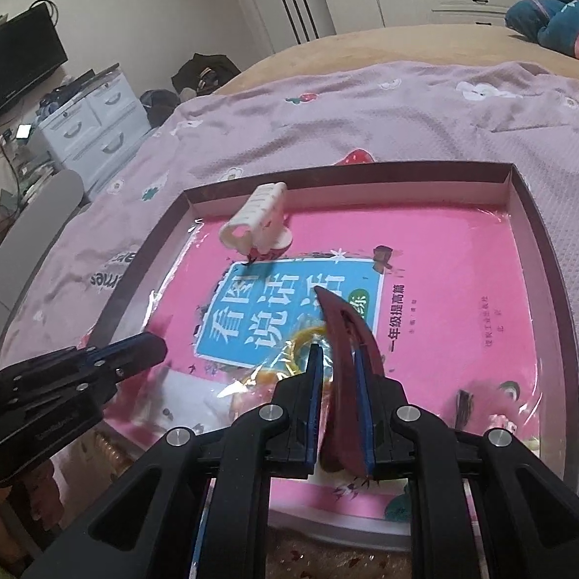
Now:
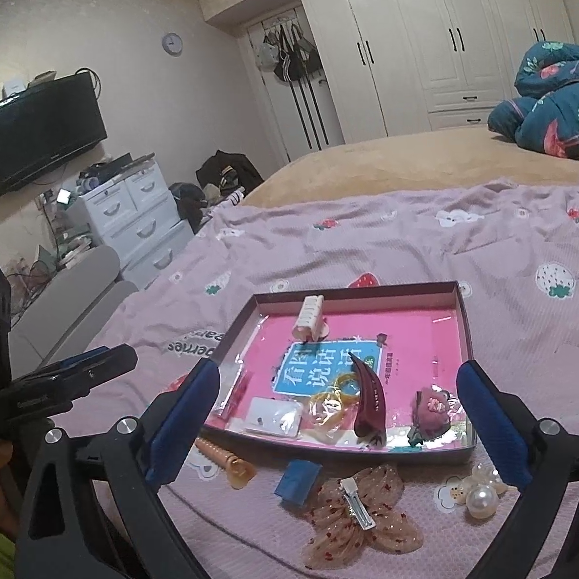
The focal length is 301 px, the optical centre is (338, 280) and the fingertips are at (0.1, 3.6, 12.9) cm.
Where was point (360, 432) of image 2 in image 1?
[329, 465]
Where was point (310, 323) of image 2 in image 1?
[251, 219]
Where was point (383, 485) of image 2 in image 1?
out of view
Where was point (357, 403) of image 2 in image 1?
[328, 395]
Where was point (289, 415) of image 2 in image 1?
[214, 407]
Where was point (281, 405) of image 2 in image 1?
[204, 388]
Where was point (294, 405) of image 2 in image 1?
[223, 389]
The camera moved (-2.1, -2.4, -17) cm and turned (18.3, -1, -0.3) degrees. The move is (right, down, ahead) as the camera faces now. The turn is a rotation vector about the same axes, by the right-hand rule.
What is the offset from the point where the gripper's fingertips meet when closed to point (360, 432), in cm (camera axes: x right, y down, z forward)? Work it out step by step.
In image 1: (329, 465)
Lens distortion: noticeable, but triangulation still works here
Corrected for the turn = (329, 465) rotated by (-18.3, 1, 0.3) degrees = (331, 637)
Shift in y = 637 - 432 = 205 px
Pixels from centre = 637 - 280 = 357 px
Depth = (focal length * move down - pixels from centre * move ahead) / shift = (301 * (-2.4) - 357 * (-17)) / 205 = (-722.4 - (-6069)) / 205 = 5346.6 / 205 = 26.1 cm
Right of the camera ≈ 2.1 cm
Down from the camera ≈ 14.5 cm
From the fingertips = (right, down, depth) - fingertips = (2.1, 14.5, 26.1) - (0.1, 3.6, 12.9) = (2.0, 10.9, 13.2) cm
Between the fingers? no
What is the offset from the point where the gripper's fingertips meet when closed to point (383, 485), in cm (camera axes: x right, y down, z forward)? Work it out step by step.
In image 1: out of view, so can't triangulate
Depth ≈ 19.6 cm
Right of the camera ≈ 3.6 cm
Down from the camera ≈ 16.2 cm
From the fingertips = (right, down, depth) - fingertips = (3.6, 16.2, 19.6) - (0.1, 3.6, 12.9) = (3.5, 12.6, 6.7) cm
Between the fingers? no
